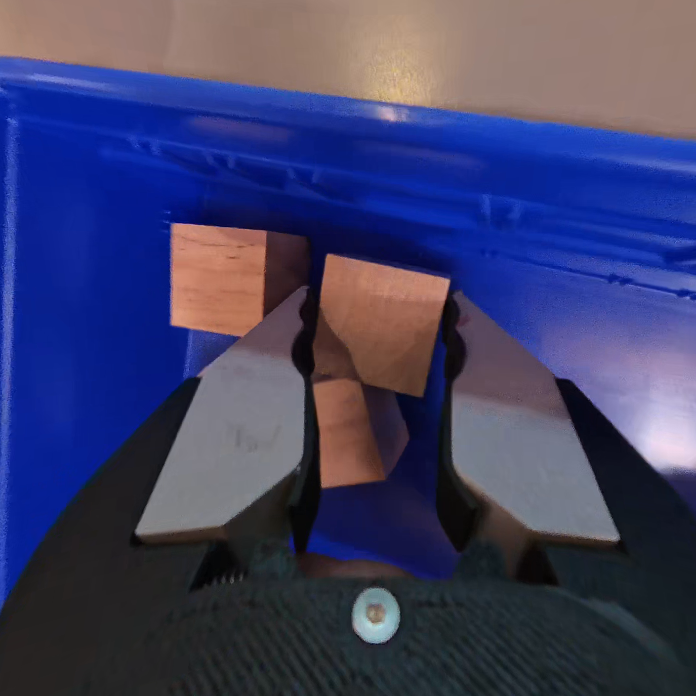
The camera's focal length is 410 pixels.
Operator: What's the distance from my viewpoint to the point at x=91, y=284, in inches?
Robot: About 6.2 inches.
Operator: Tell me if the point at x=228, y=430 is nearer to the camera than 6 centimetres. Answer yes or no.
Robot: No.
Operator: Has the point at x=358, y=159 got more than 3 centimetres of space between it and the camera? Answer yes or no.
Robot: Yes.
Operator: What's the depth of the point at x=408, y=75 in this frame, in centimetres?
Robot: The point at x=408, y=75 sits about 15.4 centimetres away.
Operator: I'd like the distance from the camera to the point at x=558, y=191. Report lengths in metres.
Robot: 0.070 metres from the camera.
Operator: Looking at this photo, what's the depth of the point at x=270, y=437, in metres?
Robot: 0.080 metres, roughly.
